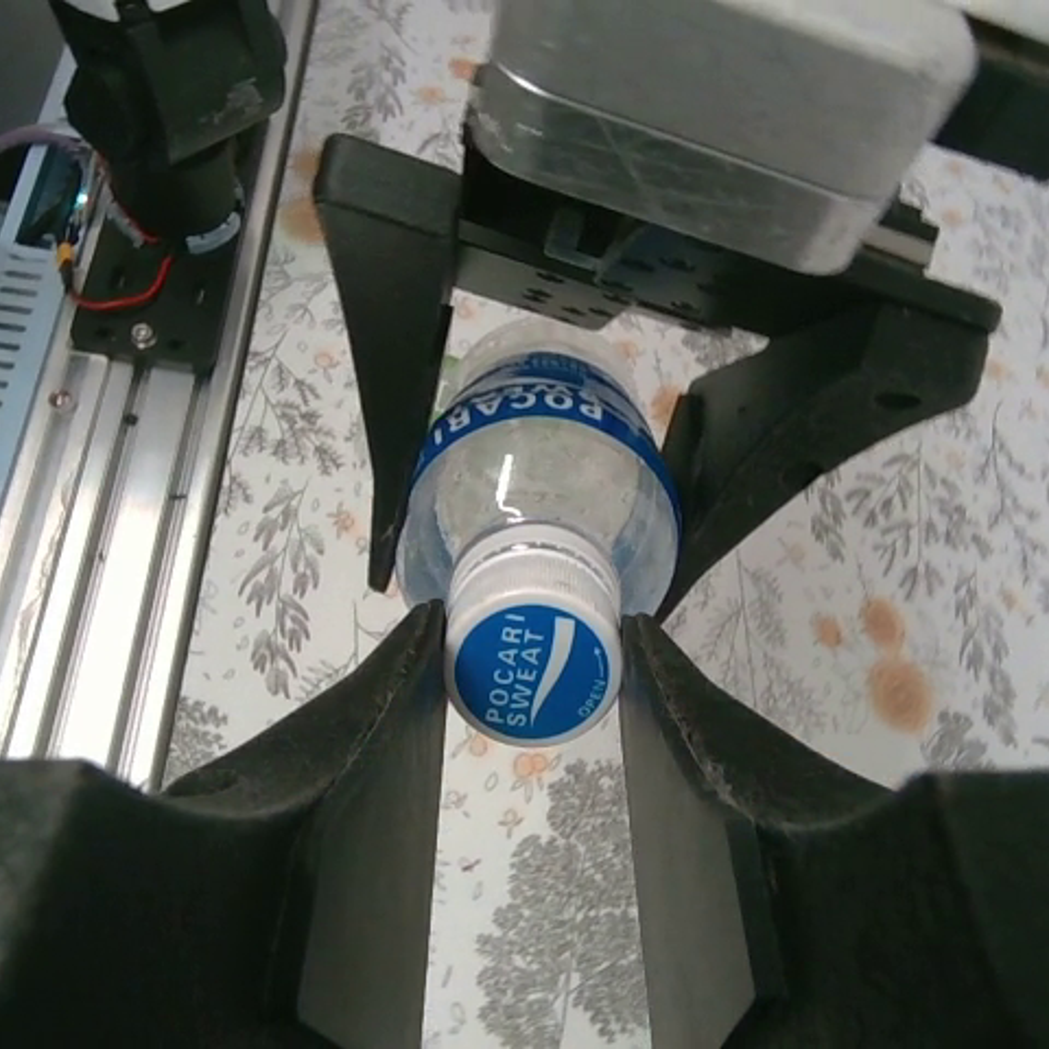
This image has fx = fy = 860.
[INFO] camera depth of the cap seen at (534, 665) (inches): 5.4
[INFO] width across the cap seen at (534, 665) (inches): 1.1
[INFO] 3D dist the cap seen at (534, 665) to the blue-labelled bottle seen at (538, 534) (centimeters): 2.5
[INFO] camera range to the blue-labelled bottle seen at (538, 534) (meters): 0.150
